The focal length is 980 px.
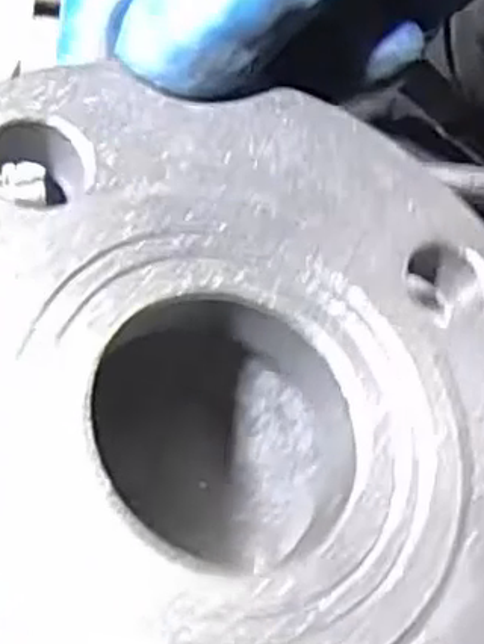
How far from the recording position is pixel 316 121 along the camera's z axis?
0.711ft

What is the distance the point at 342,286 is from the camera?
199mm

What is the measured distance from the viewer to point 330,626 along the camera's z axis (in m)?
0.168

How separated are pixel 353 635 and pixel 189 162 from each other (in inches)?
3.79

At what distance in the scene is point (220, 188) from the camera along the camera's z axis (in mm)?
200

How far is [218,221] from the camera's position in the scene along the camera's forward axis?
195 millimetres

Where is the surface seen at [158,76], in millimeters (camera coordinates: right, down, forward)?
(-17, -49, 202)

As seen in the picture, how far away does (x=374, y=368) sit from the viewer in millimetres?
194

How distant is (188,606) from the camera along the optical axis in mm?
161

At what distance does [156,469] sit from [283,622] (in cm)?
8.2

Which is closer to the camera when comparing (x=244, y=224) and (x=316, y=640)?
(x=316, y=640)

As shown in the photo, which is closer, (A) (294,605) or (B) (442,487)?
(A) (294,605)

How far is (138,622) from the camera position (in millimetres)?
157

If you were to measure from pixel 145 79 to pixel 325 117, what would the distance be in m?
0.041

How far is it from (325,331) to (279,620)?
5.7 centimetres

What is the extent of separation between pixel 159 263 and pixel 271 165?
38 millimetres

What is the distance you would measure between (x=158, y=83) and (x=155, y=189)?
0.89 inches

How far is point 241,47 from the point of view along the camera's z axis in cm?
20.1

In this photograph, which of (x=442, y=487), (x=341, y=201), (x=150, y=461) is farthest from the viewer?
(x=150, y=461)

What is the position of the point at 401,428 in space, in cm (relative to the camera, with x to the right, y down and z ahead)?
(3.0, 2.1, 19.0)

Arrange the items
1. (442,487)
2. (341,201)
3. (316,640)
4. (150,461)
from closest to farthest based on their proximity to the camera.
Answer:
1. (316,640)
2. (442,487)
3. (341,201)
4. (150,461)

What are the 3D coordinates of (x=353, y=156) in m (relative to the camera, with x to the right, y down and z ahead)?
(0.024, -0.035, 0.217)

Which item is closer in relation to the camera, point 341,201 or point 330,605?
point 330,605
